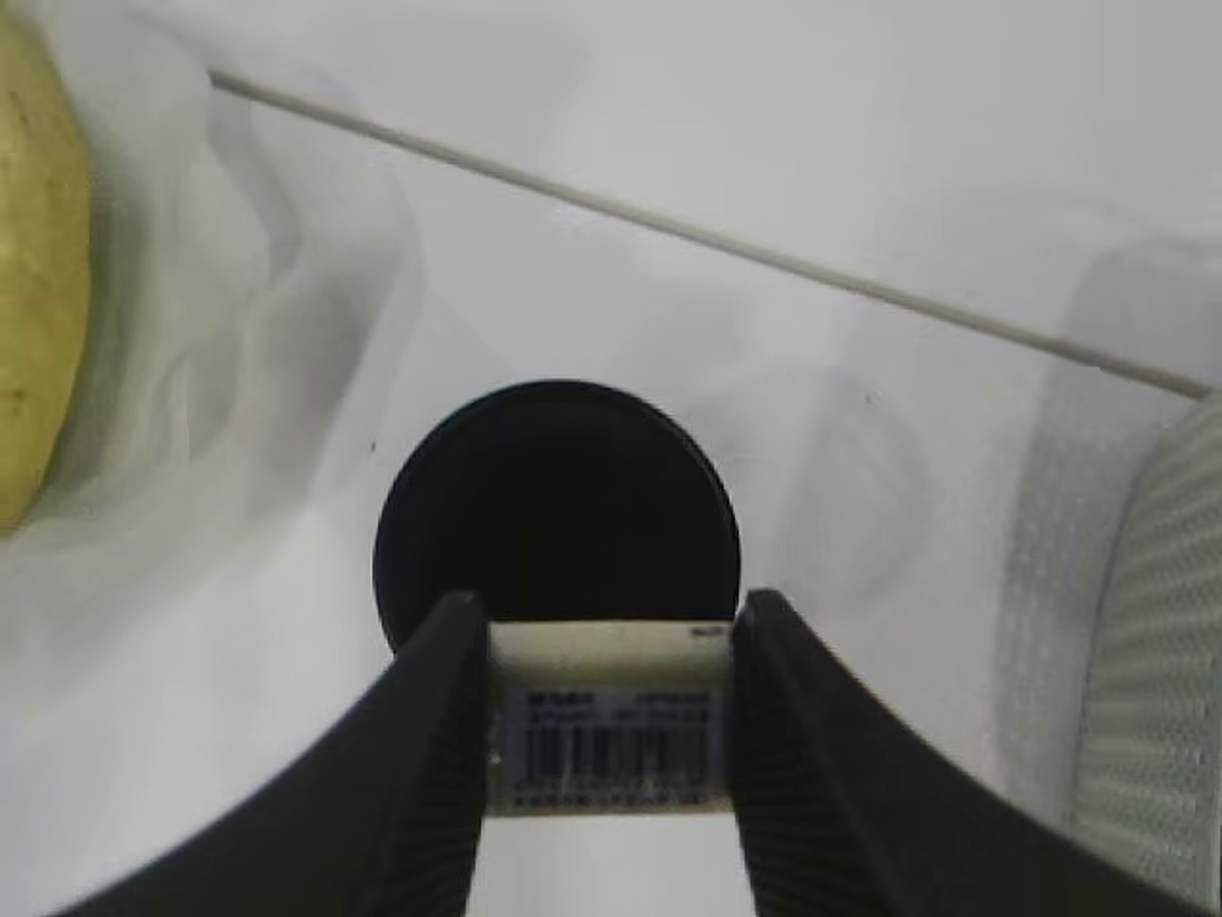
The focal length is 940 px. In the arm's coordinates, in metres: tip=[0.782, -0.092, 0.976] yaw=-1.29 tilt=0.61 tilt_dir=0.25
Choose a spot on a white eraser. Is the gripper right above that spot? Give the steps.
White eraser: pixel (613, 749)
Spot straight below the gripper: (605, 619)
Gap right in the image: about 0.000 m
Gap up in the image: about -0.015 m
Image right, in the arm's axes = (cos(yaw), sin(yaw)) = (cos(-1.29), sin(-1.29)) = (0.277, -0.961)
Image up, in the arm's axes = (-sin(yaw), cos(yaw)) = (0.961, 0.277)
Move = gap right * image right + gap up * image up = 0.000 * (0.277, -0.961) + (-0.015) * (0.961, 0.277) = (-0.014, -0.004) m
Goal = tip + move = (0.782, -0.092) + (-0.014, -0.004) = (0.768, -0.096) m
Distance to move = sqrt((-0.014)^2 + (-0.004)^2) = 0.015 m
Lined up (within 0.02 m)? 0.015 < 0.02, so yes
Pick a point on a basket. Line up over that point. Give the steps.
Basket: pixel (1165, 648)
Spot straight below the gripper: (605, 619)
Gap right in the image: about 0.155 m
Gap up in the image: about -0.011 m
Image right, in the arm's axes = (cos(yaw), sin(yaw)) = (cos(-1.29), sin(-1.29)) = (0.277, -0.961)
Image up, in the arm's axes = (-sin(yaw), cos(yaw)) = (0.961, 0.277)
Move = gap right * image right + gap up * image up = 0.155 * (0.277, -0.961) + (-0.011) * (0.961, 0.277) = (0.032, -0.152) m
Goal = tip + move = (0.782, -0.092) + (0.032, -0.152) = (0.814, -0.244) m
Distance to move = sqrt(0.032^2 + (-0.152)^2) = 0.155 m
Lined up to begin with (within 0.02 m)? 0.155 >= 0.02, so no
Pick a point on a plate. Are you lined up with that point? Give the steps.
Plate: pixel (247, 287)
Spot straight below the gripper: (605, 619)
Gap right in the image: about -0.108 m
Gap up in the image: about 0.102 m
Image right, in the arm's axes = (cos(yaw), sin(yaw)) = (cos(-1.29), sin(-1.29)) = (0.277, -0.961)
Image up, in the arm's axes = (-sin(yaw), cos(yaw)) = (0.961, 0.277)
Move = gap right * image right + gap up * image up = -0.108 * (0.277, -0.961) + 0.102 * (0.961, 0.277) = (0.068, 0.132) m
Goal = tip + move = (0.782, -0.092) + (0.068, 0.132) = (0.850, 0.040) m
Distance to move = sqrt(0.068^2 + 0.132^2) = 0.148 m
Lined up (within 0.02 m)? 0.148 >= 0.02, so no
